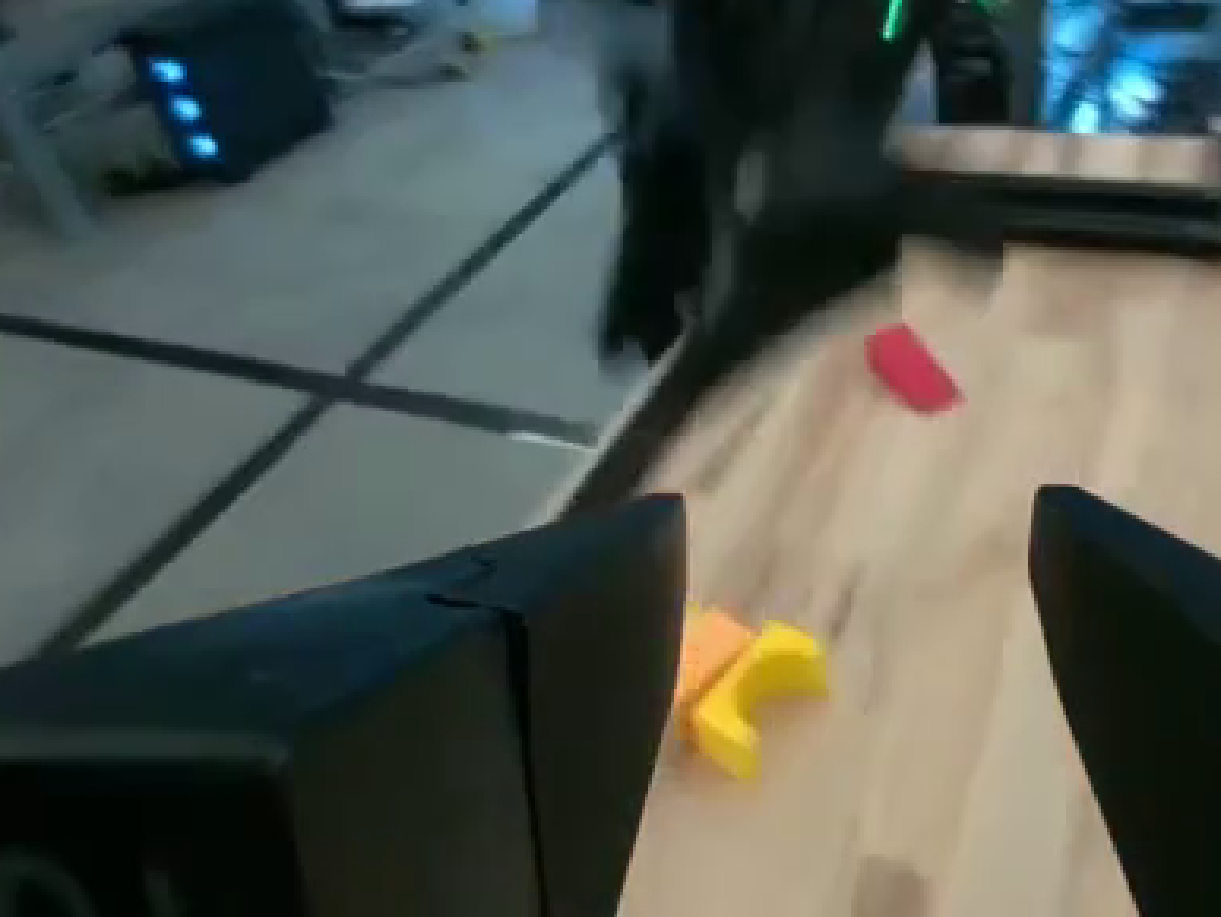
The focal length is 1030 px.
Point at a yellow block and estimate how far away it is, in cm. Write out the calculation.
Location: (782, 665)
Endpoints: (710, 755), (812, 639)
Size in the image = sqrt((812 - 710)^2 + (755 - 639)^2) = 154 px
True size ≈ 6.8 cm
Distance = focal length * true size / size in the image = 1030 * 6.8 / 154 = 45.5 cm
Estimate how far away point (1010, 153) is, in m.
0.880
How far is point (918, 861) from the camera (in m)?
0.409
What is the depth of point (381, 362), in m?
2.363
